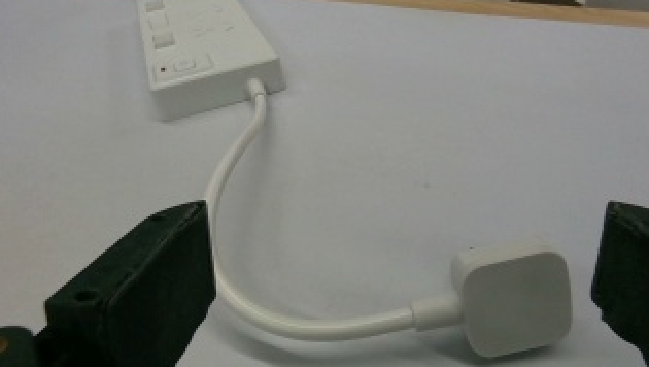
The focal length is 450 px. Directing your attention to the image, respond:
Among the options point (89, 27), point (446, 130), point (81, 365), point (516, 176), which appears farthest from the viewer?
point (89, 27)

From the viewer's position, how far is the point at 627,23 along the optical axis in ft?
1.262

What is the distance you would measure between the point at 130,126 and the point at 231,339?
7.41 inches

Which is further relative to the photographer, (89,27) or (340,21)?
(89,27)

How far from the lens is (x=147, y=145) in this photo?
28.7cm

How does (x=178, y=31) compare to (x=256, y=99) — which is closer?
(x=256, y=99)

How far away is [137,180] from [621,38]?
357 mm

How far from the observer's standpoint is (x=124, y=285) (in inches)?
2.63

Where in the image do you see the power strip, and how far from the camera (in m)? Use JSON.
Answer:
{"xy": [205, 42], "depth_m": 0.339}

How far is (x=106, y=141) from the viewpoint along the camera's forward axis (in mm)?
297

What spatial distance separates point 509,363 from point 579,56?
254 millimetres

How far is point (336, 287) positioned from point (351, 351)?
30 mm

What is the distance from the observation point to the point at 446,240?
19.8cm

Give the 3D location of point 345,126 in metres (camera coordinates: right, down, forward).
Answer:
(0.013, -0.035, 0.276)

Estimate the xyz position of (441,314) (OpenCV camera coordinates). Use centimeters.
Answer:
(4.0, 4.5, 14.9)

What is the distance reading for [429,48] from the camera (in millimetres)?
348

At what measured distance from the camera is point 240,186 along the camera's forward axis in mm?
244

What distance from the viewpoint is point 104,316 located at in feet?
0.205

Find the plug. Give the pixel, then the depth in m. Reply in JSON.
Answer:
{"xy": [514, 293], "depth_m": 0.142}
